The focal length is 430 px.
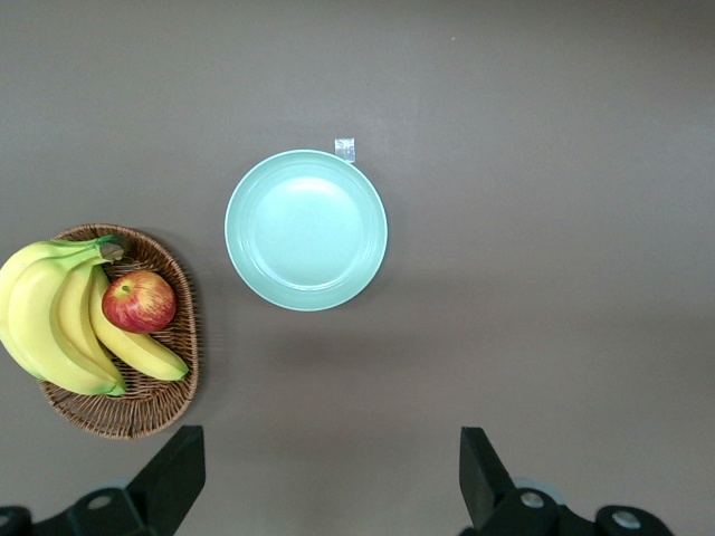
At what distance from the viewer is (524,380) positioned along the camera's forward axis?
0.599 m

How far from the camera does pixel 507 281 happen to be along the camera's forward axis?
1.886 ft

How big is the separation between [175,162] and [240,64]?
0.475ft

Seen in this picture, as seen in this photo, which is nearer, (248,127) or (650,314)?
(248,127)

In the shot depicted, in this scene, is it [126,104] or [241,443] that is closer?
[126,104]

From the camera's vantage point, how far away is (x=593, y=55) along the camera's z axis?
0.530 metres

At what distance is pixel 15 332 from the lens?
17.68 inches

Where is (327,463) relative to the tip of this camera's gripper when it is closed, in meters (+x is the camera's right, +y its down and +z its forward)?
(-0.037, 0.209, 0.448)

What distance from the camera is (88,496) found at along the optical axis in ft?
0.341

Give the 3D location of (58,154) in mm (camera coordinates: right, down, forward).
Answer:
(-378, -148, 536)

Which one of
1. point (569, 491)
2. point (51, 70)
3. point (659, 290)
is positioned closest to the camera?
point (51, 70)

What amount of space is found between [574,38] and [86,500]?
63.6cm

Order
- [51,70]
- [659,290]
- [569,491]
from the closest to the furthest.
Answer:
[51,70], [659,290], [569,491]

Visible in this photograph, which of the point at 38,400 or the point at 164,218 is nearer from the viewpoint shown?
the point at 164,218

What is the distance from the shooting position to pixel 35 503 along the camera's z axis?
2.012 ft

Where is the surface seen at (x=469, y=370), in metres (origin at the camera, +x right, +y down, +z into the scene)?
(0.149, 0.134, 0.594)

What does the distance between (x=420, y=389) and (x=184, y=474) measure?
19.38 inches

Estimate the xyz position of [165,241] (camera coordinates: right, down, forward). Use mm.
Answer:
(-251, -40, 555)

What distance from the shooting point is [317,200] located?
1.787 ft

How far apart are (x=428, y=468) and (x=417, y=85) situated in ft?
1.704

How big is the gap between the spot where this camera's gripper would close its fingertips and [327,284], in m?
0.401

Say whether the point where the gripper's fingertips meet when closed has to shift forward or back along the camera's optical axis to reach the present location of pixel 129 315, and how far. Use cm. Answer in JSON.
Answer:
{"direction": "forward", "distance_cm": 33.3}

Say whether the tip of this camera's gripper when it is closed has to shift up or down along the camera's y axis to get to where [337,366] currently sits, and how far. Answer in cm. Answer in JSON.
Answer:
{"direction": "down", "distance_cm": 6.6}

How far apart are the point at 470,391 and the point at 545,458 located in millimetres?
155

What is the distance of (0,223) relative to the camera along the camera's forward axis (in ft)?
1.800

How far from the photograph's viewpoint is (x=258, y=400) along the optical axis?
594mm

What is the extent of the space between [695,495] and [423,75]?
2.344 ft
